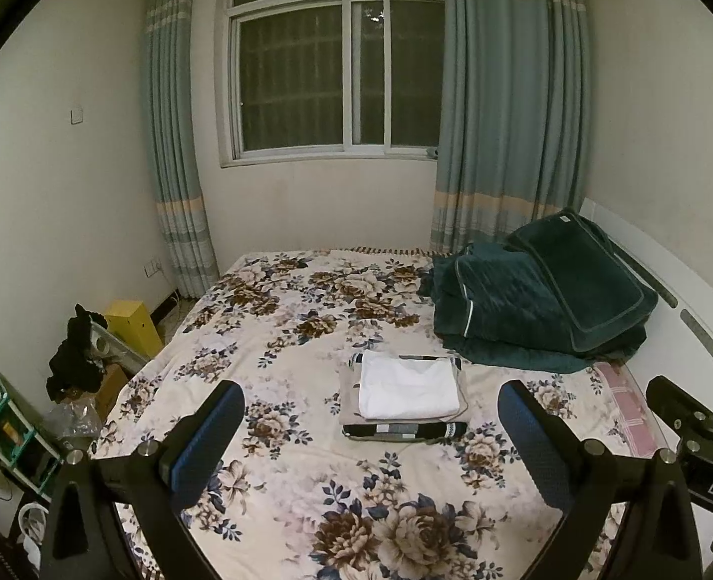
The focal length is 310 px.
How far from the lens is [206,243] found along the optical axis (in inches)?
65.97

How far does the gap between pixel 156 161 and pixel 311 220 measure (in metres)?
1.01

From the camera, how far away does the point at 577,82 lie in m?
0.89

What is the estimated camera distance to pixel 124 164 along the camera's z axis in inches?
48.83

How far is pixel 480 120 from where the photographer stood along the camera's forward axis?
3.783 feet

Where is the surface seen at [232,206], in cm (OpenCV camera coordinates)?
(-71.6, -47.9, 161.3)

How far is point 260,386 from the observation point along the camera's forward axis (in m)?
0.75

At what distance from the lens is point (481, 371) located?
77.8cm

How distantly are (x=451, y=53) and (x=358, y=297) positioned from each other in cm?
111.8

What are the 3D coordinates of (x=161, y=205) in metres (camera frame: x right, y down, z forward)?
(-1.170, -0.503, 1.512)

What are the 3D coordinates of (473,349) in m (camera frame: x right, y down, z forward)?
(0.334, 0.170, 0.819)

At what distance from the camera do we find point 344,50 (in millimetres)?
1210

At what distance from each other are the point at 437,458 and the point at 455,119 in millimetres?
1261

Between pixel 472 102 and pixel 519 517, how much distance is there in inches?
57.35

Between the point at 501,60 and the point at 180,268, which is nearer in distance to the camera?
the point at 501,60

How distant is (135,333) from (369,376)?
128.5 cm

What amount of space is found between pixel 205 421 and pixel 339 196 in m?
1.52

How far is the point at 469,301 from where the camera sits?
842 mm

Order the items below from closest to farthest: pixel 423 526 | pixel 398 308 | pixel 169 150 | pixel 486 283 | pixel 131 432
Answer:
pixel 423 526, pixel 131 432, pixel 486 283, pixel 398 308, pixel 169 150

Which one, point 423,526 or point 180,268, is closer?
point 423,526

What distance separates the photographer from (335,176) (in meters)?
1.47

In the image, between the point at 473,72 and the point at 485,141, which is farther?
the point at 485,141

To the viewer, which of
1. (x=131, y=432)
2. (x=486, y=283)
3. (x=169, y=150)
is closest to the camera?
(x=131, y=432)
